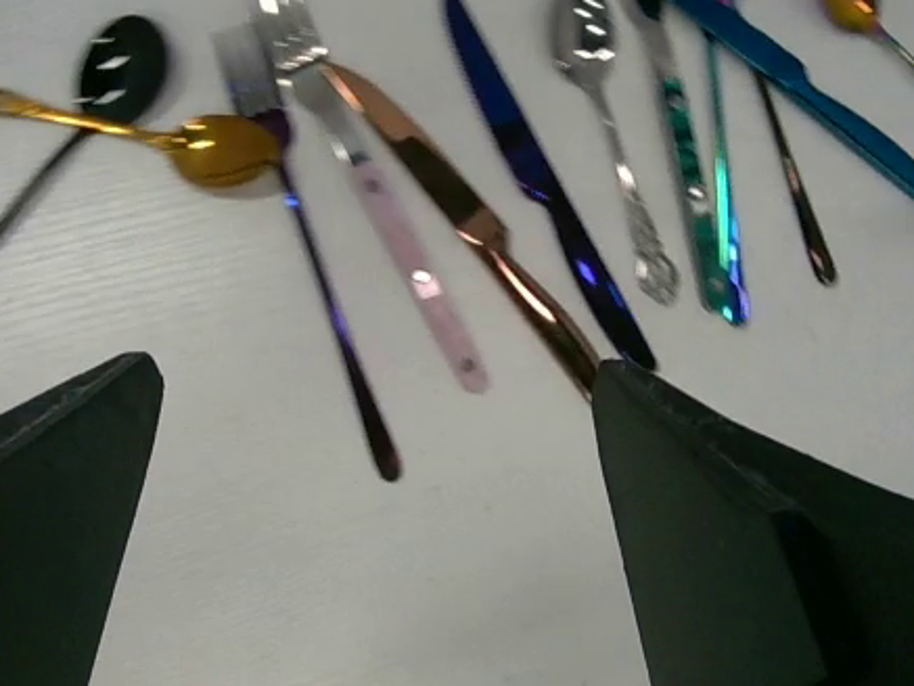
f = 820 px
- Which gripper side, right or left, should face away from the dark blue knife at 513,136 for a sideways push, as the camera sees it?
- Left.
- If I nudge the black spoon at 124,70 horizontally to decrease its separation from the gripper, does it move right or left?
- Right.
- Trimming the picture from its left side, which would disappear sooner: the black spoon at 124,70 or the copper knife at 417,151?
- The black spoon.
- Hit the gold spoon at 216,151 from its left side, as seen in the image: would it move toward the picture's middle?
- Yes.
